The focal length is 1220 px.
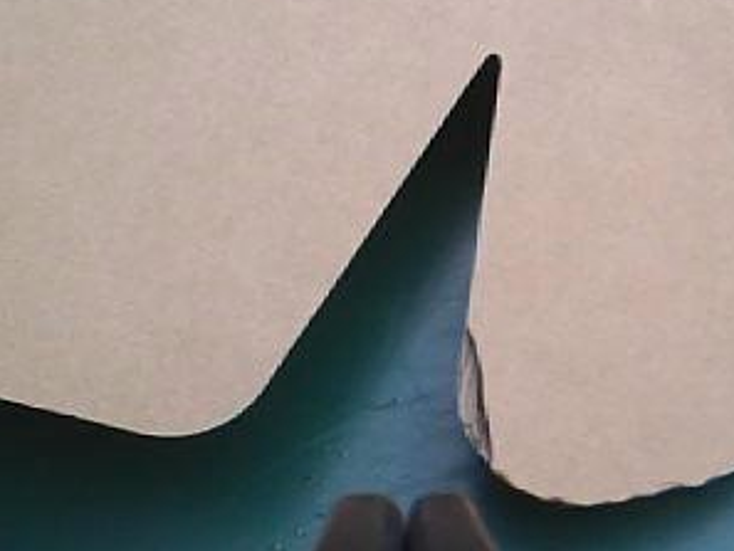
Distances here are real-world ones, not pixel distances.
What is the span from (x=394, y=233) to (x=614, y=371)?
58 mm

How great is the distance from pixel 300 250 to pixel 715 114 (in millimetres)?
99

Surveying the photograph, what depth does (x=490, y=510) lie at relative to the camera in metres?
0.242

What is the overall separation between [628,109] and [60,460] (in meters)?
0.143

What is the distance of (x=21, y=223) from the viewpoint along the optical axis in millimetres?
243

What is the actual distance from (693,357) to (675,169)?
0.140 ft

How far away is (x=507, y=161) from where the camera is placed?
264mm

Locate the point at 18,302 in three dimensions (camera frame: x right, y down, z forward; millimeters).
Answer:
(-67, 5, 237)

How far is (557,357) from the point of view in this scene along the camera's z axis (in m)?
0.253

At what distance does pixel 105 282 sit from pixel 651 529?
0.117m

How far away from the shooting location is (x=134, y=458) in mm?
253

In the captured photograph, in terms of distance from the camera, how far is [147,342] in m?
0.237

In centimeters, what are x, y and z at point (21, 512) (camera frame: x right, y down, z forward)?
(-7.0, 4.8, 24.9)

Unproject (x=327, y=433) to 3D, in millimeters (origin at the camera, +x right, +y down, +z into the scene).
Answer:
(-8, 33, 251)

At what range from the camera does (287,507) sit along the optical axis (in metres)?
0.245

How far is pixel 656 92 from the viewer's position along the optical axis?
271 mm

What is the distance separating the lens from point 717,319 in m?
0.255

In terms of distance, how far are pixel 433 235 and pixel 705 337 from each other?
6.2 centimetres
